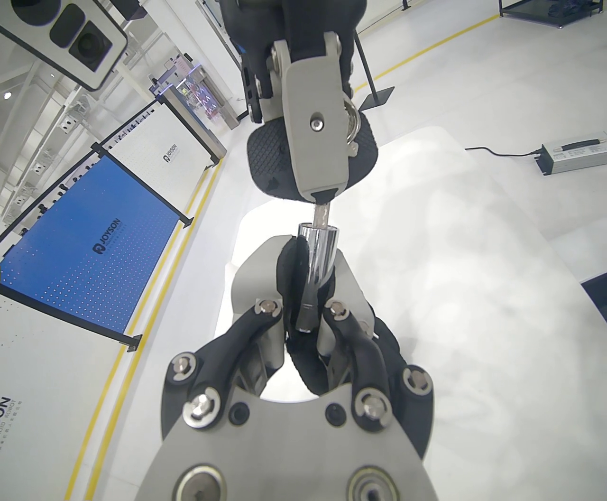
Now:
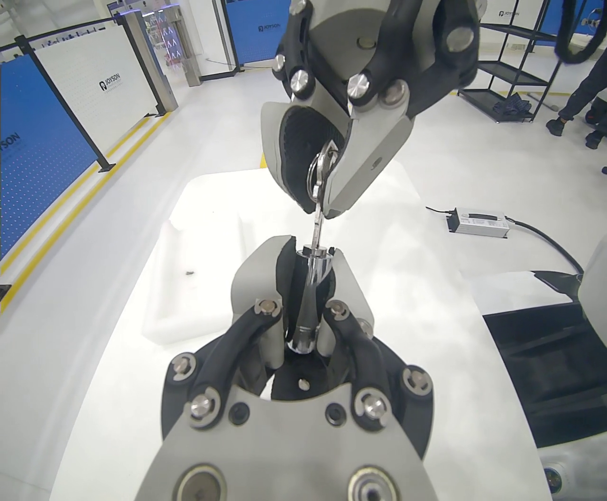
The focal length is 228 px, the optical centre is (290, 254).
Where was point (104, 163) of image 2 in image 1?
[185, 219]
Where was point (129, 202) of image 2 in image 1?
[210, 245]
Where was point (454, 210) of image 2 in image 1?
[542, 148]
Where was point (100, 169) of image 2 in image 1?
[184, 225]
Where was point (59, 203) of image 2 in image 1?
[162, 261]
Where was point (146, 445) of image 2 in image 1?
hidden
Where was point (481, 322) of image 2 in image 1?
[575, 290]
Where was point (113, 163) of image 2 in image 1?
[192, 217]
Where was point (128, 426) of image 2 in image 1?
hidden
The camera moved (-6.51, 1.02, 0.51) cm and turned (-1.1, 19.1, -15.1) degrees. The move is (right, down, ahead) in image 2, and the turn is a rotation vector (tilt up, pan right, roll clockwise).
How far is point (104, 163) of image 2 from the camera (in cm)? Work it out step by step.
In image 1: (185, 219)
Lens distortion: too large to triangulate
Depth by eye ≈ 225.6 cm
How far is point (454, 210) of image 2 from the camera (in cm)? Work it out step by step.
In image 1: (542, 148)
Lens distortion: too large to triangulate
Depth by eye ≈ 123.5 cm
